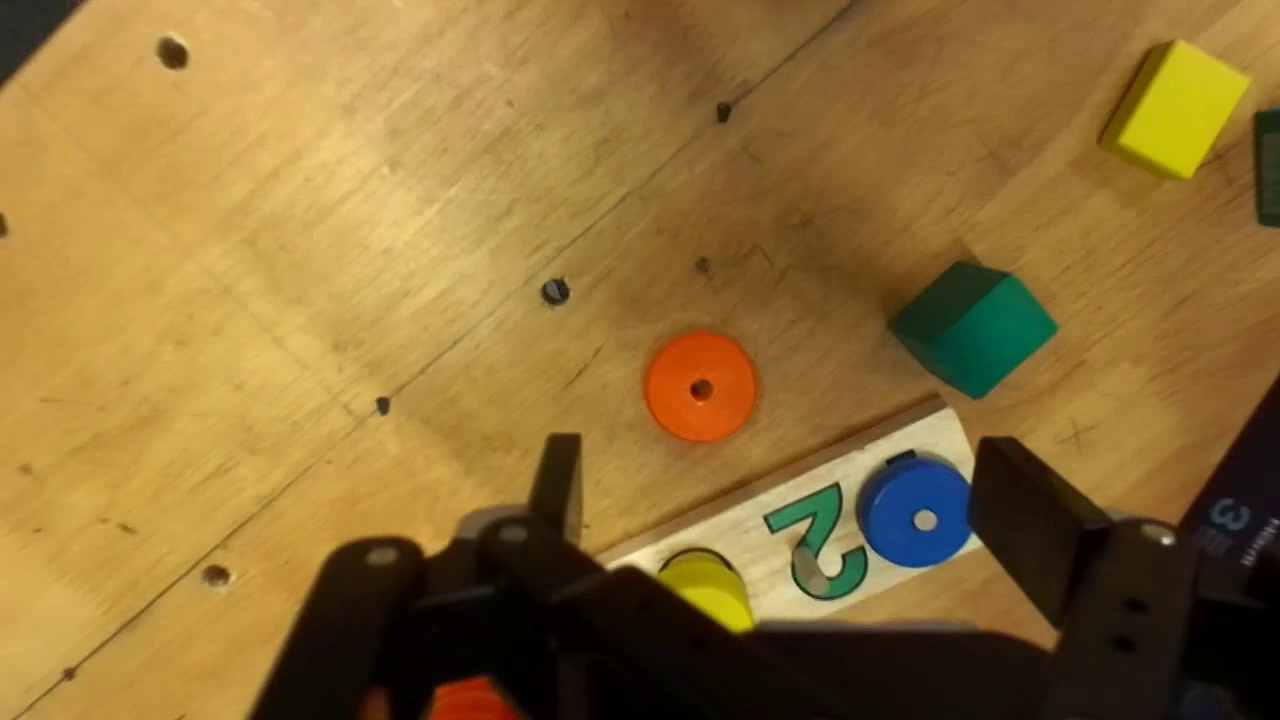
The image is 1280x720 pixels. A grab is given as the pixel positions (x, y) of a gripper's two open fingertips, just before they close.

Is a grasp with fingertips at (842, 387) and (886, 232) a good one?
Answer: No

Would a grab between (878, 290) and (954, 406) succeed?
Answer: Yes

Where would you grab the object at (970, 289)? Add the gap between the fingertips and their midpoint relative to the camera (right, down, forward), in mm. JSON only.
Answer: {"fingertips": [[941, 395], [973, 240]], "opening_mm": 51, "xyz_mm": [101, -14, 237]}

